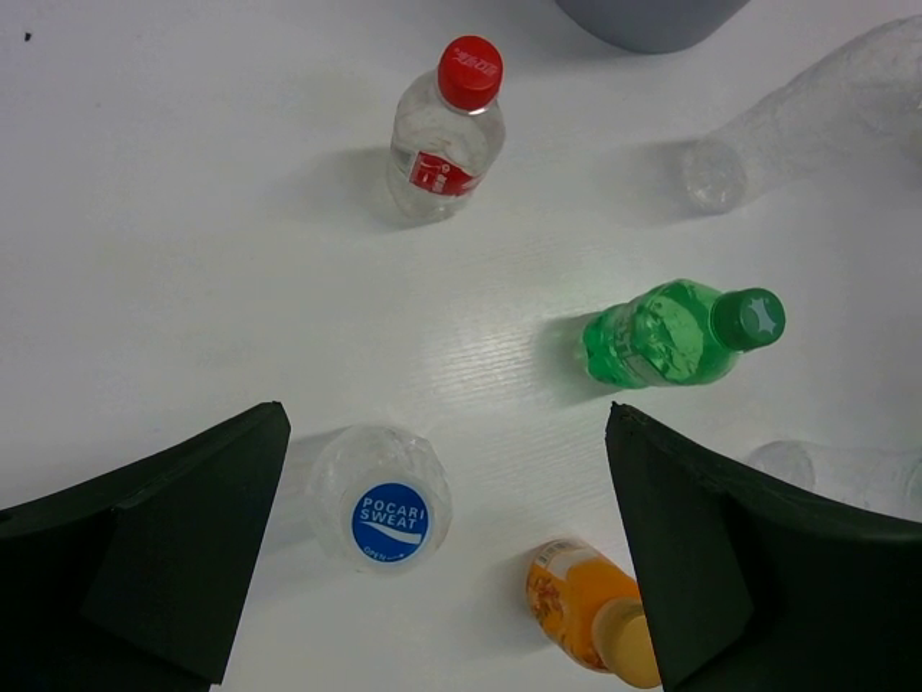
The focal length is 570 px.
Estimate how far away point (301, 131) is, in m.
0.398
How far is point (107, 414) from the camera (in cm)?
35.5
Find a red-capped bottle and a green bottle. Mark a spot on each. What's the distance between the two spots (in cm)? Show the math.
Red-capped bottle: at (450, 130), depth ≈ 29.2 cm
Green bottle: at (680, 335), depth ≈ 31.2 cm
Gap in the image plane ≈ 16.5 cm
Depth gap = 31.2 - 29.2 = 2.0 cm
Total distance = √(gap in the image plane² + depth gap²) = √(16.5² + 2.0²) = 16.6 cm
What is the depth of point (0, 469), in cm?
34.0
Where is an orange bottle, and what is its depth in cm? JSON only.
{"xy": [584, 601], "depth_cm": 32.4}
